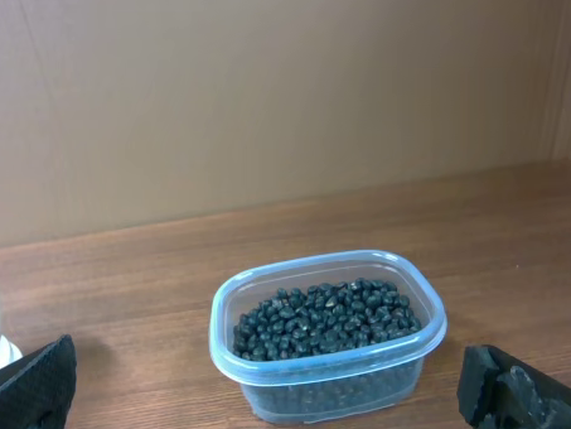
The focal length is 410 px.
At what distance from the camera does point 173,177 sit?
609 mm

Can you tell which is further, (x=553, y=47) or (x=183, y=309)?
(x=553, y=47)

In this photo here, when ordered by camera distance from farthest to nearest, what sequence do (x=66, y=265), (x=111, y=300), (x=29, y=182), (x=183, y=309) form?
(x=29, y=182) > (x=66, y=265) > (x=111, y=300) > (x=183, y=309)

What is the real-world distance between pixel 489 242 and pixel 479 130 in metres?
0.242

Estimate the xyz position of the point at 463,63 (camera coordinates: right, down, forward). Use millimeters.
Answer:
(258, -219, 596)

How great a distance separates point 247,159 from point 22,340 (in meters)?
0.363

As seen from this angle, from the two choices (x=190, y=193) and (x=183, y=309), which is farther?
(x=190, y=193)

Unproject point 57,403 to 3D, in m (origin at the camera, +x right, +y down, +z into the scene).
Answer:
(-0.049, 0.041, 0.086)

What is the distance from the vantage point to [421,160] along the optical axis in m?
0.650

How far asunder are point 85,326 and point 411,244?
1.234 ft

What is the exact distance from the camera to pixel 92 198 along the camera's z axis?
607mm

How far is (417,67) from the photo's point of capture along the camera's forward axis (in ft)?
1.934

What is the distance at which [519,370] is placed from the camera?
0.260ft

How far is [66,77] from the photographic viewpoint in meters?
0.533

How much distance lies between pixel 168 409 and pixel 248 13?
0.469m

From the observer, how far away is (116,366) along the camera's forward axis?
0.363 metres

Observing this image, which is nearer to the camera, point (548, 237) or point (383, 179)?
point (548, 237)

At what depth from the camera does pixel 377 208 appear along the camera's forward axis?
1.927ft

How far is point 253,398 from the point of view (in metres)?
0.275

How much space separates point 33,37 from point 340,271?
19.17 inches

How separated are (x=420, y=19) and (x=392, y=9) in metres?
0.043

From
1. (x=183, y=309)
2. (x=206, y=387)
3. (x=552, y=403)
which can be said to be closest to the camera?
(x=552, y=403)

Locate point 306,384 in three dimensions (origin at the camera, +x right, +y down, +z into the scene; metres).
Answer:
(0.013, 0.102, 0.247)
